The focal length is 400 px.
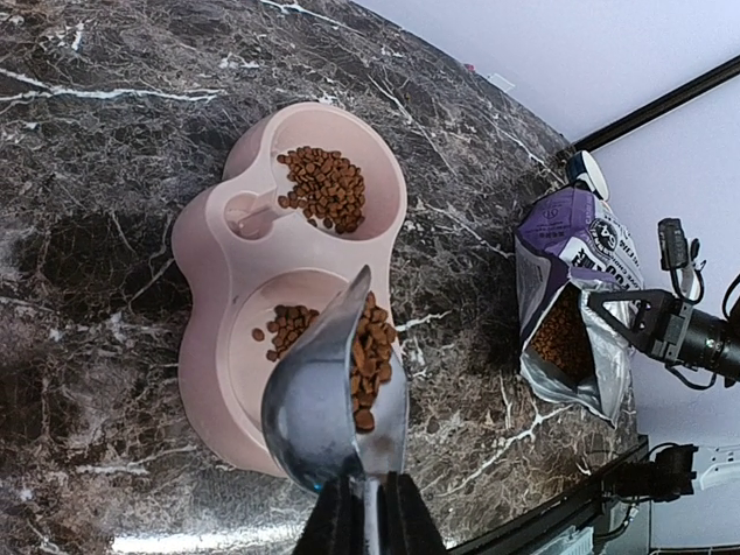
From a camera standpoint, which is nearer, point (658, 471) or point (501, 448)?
point (501, 448)

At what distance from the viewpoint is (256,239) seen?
0.248 metres

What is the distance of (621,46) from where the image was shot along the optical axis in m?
0.599

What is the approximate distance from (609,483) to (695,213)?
1.970ft

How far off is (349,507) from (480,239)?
1.448 feet

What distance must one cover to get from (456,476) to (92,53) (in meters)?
0.517

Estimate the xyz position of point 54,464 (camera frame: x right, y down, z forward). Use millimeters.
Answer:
(-190, 114, 171)

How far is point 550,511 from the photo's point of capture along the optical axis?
16.62 inches

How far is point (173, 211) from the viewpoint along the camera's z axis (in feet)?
0.879

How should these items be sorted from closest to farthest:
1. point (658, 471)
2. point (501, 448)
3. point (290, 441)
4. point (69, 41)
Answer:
1. point (290, 441)
2. point (69, 41)
3. point (501, 448)
4. point (658, 471)

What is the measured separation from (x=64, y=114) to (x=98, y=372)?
19.9 centimetres

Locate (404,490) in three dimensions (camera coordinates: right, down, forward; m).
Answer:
(0.008, 0.047, 0.080)

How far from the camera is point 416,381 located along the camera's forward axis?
0.355 m

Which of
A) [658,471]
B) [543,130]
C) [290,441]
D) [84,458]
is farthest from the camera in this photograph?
[543,130]

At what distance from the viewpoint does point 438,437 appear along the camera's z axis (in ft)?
1.155

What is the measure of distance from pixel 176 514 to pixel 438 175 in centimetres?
43.5

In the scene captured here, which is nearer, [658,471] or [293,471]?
[293,471]

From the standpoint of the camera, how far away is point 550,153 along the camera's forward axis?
741 millimetres

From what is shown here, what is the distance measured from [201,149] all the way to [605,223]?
1.486 feet

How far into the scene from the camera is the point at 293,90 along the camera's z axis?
0.374 m

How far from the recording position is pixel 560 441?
1.552 feet

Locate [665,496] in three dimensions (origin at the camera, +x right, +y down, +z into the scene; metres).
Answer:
(0.468, 0.342, 0.445)

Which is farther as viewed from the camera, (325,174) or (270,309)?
(325,174)
